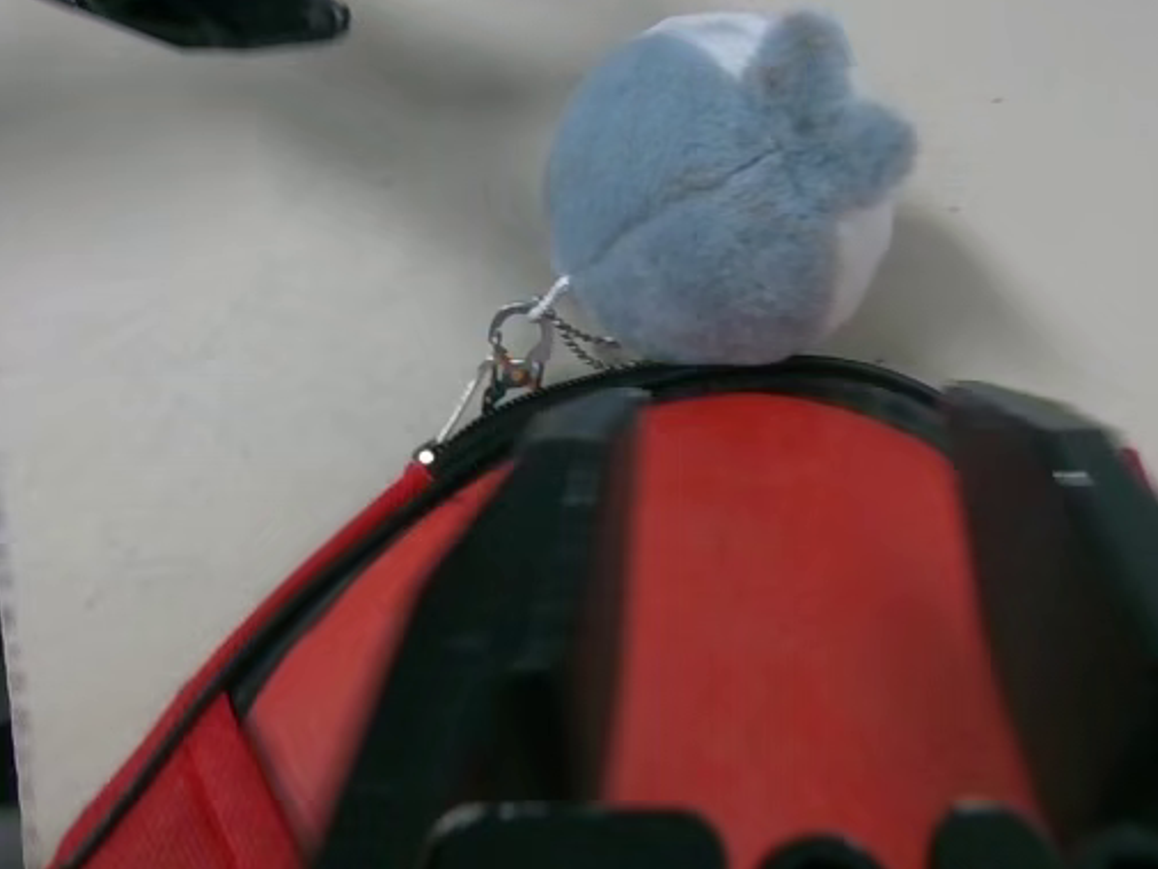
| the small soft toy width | 7 cm |
